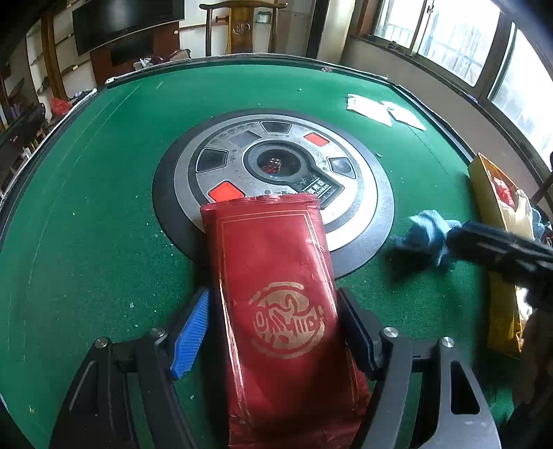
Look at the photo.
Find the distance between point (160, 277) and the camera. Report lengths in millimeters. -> It's about 126mm away.
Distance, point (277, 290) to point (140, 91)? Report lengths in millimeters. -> My estimate is 439mm.
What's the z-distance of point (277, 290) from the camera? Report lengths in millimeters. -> It's roughly 104mm from the lens.
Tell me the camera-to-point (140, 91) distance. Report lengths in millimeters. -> Around 284mm.
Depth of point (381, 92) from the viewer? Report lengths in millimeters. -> I'd estimate 390mm.
